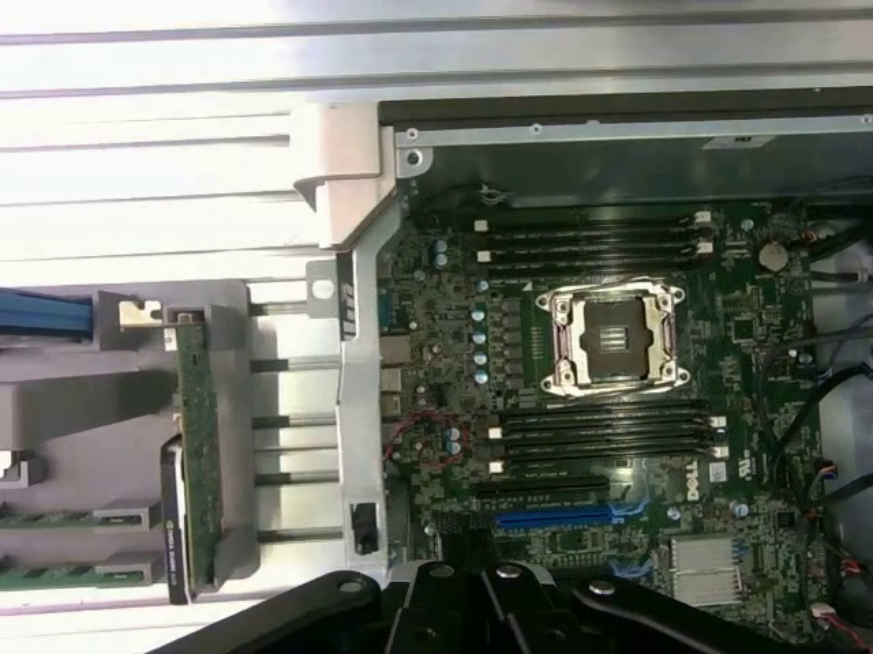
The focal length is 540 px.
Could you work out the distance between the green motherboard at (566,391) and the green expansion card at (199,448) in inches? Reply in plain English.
Roughly 9.1 in in a straight line.
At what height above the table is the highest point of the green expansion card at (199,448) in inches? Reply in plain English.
Its top is 3.1 in up.
